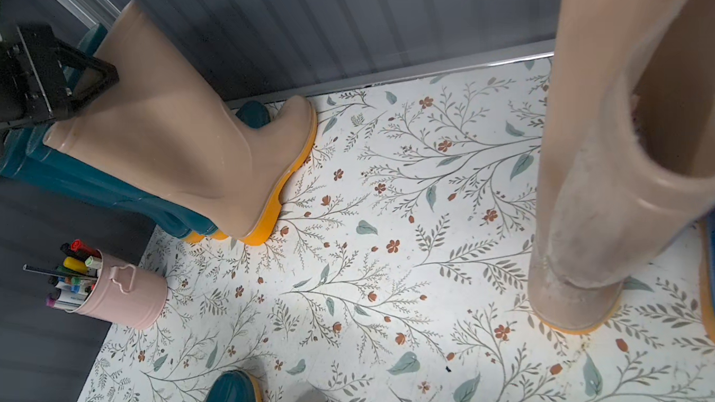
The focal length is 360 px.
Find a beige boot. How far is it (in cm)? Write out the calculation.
Location: (160, 132)
Edge pixels: (114, 86), (283, 183)
Apparent size = √((283 - 114)² + (183 - 86)²) = 195 px
True size ≈ 22.6 cm
Depth = focal length · true size / apparent size = 360 · 22.6 / 195 = 41.7 cm
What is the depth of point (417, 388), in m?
0.35
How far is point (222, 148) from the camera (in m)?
0.44
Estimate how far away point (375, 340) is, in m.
0.39
